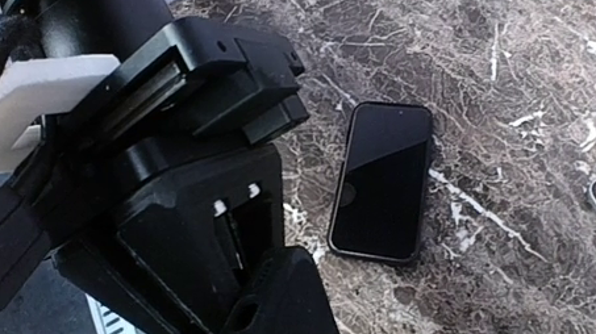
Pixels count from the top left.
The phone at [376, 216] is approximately 7.3 cm in width.
